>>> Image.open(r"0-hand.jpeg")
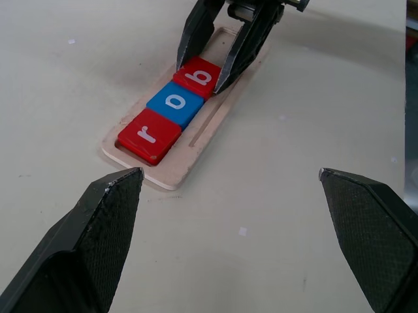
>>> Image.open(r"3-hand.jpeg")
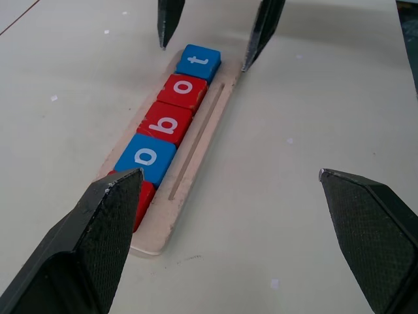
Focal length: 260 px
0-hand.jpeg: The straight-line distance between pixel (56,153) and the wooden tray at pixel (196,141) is 8.8cm.
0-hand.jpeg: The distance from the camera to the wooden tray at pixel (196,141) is 17.4cm.
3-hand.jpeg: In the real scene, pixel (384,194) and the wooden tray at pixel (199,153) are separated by 11.5cm, point to point.
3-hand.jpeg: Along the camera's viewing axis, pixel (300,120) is 18.9cm out.
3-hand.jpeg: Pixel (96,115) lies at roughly 18.8cm from the camera.
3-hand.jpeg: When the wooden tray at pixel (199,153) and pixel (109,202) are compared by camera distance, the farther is the wooden tray at pixel (199,153).
